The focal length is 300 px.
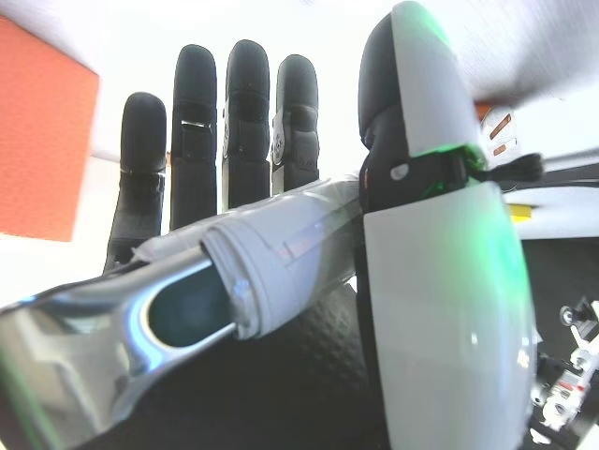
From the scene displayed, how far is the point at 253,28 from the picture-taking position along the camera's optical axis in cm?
14.7

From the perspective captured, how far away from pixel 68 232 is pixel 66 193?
24mm

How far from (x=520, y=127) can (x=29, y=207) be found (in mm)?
308

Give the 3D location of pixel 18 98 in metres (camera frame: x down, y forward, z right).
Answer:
(-0.078, 0.151, -0.154)

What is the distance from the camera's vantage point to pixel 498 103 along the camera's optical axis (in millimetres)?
176

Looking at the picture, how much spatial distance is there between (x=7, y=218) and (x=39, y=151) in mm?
42

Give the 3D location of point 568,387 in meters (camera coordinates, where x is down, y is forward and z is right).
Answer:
(0.153, 0.292, 0.280)

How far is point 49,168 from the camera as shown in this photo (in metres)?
0.166

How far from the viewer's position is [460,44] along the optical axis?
13.8 centimetres

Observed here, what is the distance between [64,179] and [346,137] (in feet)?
0.671

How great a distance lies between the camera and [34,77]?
0.516 ft

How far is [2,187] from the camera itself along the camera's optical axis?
0.145 m

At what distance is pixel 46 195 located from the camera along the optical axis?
0.540ft

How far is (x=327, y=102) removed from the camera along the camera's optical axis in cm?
20.5

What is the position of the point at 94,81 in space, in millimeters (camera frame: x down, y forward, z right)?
(-106, 188, -137)

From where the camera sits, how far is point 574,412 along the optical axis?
0.279 m
